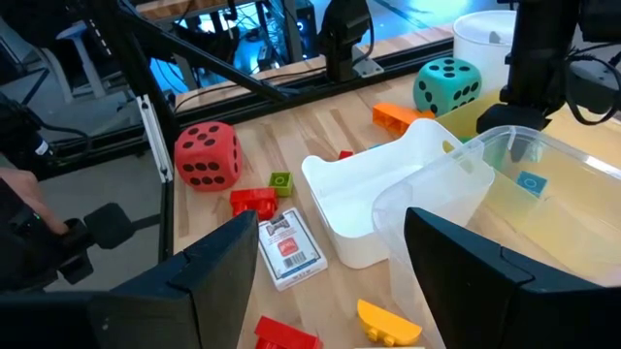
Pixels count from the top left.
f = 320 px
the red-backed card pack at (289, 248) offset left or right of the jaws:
0.035 m left
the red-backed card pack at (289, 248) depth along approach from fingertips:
0.235 m
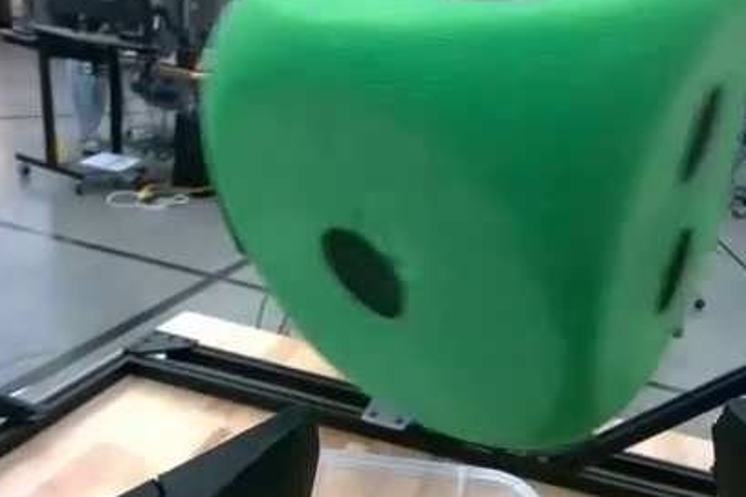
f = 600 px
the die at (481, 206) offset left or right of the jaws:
0.007 m left
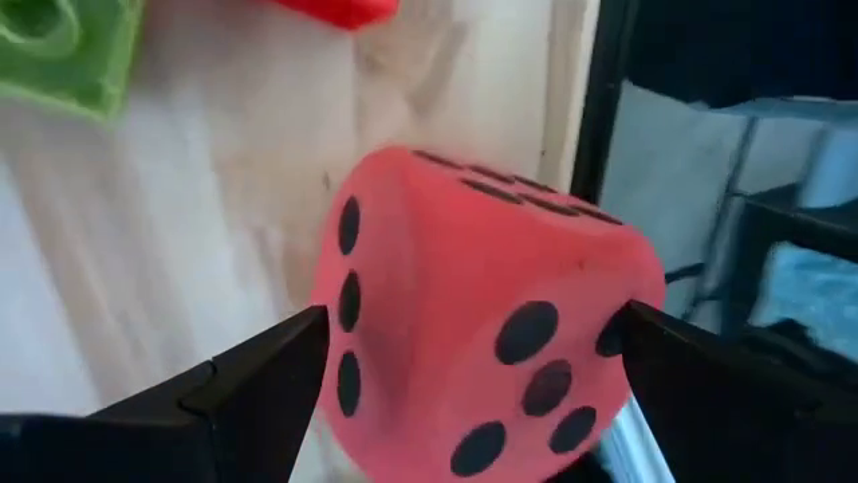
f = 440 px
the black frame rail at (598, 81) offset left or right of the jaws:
0.058 m right
